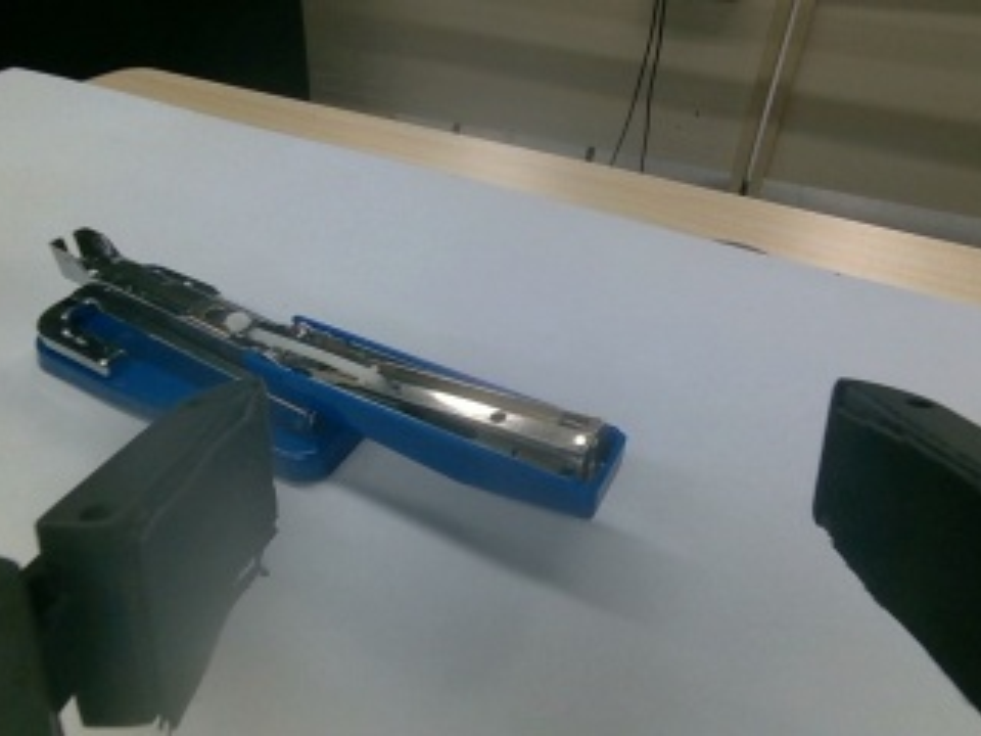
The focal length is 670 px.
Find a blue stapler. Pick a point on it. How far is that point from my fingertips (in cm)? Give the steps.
Where the fingertips would meet: pixel (536, 405), depth ≈ 11.2 cm
Blue stapler: pixel (142, 338), depth ≈ 22.5 cm
Forward = object depth − fingertip depth = 22.5 − 11.2 = 11.3 cm
Right of the fingertips ≈ -12.4 cm
Down from the fingertips ≈ -1.6 cm
Distance = √(forward² + right² + down²) = √(11.3² + (-12.4)² + (-1.6)²) = 16.9 cm
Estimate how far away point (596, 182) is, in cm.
41.5
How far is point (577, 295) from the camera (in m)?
0.28
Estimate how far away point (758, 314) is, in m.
0.27
